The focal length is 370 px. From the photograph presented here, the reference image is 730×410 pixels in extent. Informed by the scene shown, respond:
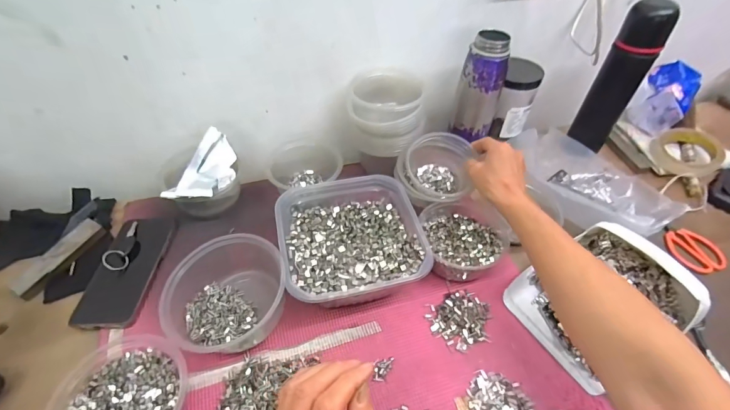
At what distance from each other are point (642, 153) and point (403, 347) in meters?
0.584

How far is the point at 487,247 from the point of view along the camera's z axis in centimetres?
48.0

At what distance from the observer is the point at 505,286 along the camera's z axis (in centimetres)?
48.0

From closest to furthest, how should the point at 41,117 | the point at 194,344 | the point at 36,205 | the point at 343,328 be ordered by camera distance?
the point at 194,344 < the point at 343,328 < the point at 41,117 < the point at 36,205

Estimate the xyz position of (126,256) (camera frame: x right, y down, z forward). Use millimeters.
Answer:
(-320, 69, 494)

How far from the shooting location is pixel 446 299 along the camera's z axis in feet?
1.524

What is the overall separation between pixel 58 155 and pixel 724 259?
96.6cm

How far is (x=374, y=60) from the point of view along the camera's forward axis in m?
0.579

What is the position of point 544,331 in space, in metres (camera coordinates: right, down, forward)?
(0.216, 0.153, 0.445)

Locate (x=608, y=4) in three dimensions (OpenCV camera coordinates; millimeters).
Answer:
(407, -337, 618)

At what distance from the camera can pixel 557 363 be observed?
0.420 m

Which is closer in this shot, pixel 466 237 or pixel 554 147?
pixel 466 237

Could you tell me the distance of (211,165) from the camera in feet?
1.731

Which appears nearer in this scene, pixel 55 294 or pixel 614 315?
pixel 614 315

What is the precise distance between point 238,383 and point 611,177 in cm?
63.5

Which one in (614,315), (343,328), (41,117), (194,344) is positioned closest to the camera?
(614,315)

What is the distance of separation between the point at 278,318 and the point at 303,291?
5.9 cm

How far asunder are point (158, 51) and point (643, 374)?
62.1 cm

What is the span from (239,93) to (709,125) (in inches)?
37.87

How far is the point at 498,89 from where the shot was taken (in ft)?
1.845

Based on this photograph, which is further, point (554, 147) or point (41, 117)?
point (554, 147)

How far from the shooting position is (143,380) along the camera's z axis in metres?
0.363

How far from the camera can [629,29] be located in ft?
1.803
